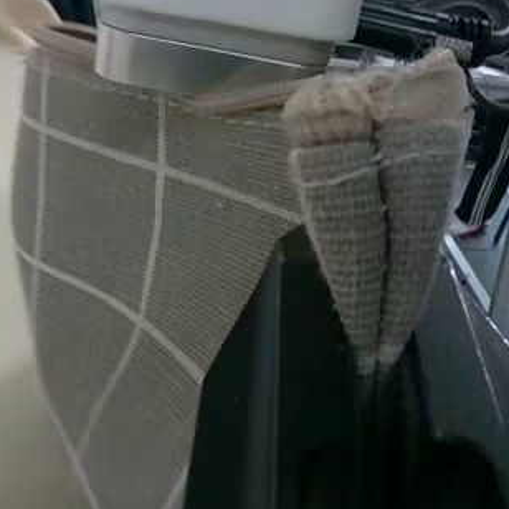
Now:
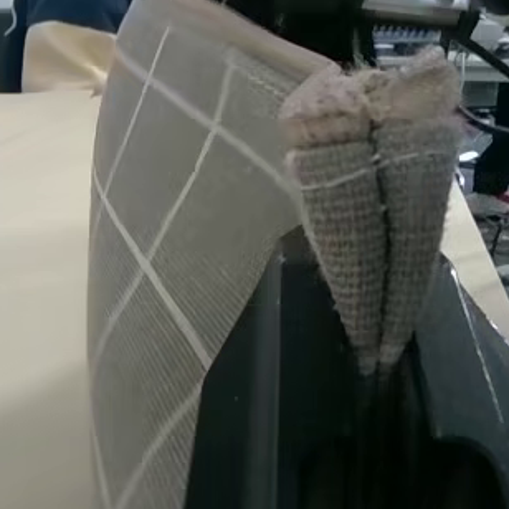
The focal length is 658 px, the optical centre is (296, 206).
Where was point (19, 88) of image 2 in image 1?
out of view
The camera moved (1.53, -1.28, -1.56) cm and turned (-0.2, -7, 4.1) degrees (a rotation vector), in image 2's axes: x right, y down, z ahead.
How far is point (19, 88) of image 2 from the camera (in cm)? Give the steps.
Same point in image 1: out of view, so can't triangulate
Estimated depth ≈ 89.2 cm
